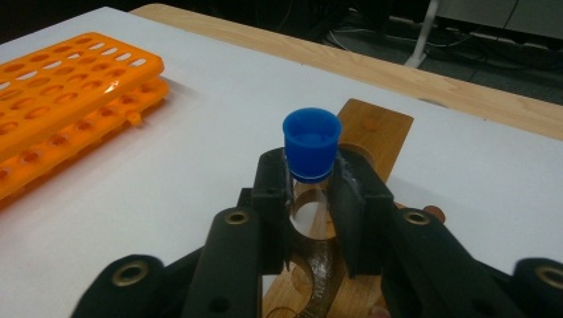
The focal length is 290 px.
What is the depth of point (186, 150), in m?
0.255
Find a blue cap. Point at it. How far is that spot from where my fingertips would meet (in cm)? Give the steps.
Where the fingertips would meet: pixel (303, 175), depth ~ 11.2 cm
Blue cap: pixel (311, 125), depth ~ 7.3 cm
Forward = object depth - fingertip depth = 7.3 - 11.2 = -3.9 cm
Right of the fingertips ~ -0.1 cm
Down from the fingertips ~ -1.5 cm
Straight-line distance = sqrt(forward**2 + right**2 + down**2) = sqrt((-3.9)**2 + (-0.1)**2 + (-1.5)**2) = 4.2 cm
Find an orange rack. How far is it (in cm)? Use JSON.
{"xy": [79, 88], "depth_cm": 24.0}
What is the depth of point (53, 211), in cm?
21.4
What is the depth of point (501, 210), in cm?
20.5
